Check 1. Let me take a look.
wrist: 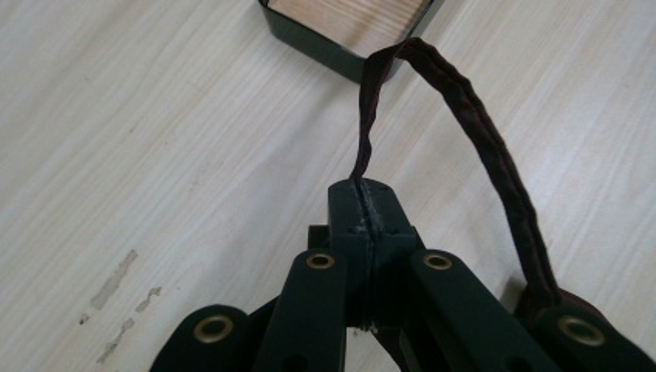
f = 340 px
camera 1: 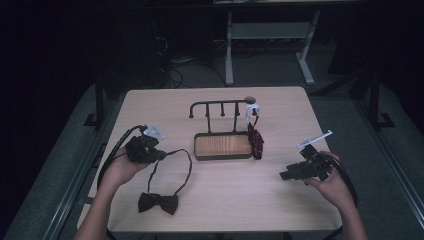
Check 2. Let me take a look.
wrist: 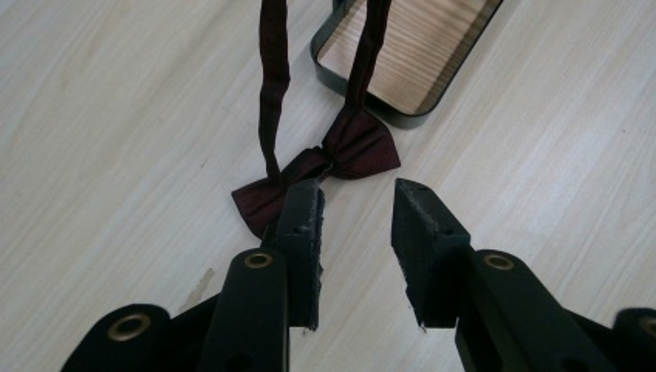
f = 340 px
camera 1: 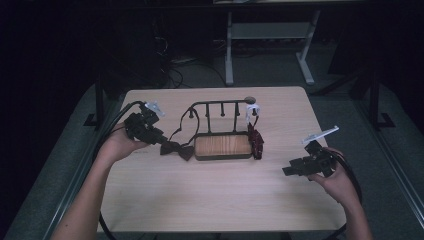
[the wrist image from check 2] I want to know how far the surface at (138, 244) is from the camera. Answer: 0.251m
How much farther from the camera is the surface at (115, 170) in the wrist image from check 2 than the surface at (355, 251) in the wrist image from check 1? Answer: 0.179m
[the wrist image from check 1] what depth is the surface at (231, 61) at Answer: 0.224m
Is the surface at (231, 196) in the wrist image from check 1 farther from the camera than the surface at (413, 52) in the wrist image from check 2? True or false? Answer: false
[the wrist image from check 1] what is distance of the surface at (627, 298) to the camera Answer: 0.181m
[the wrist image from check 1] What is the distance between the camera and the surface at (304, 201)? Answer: 0.202m
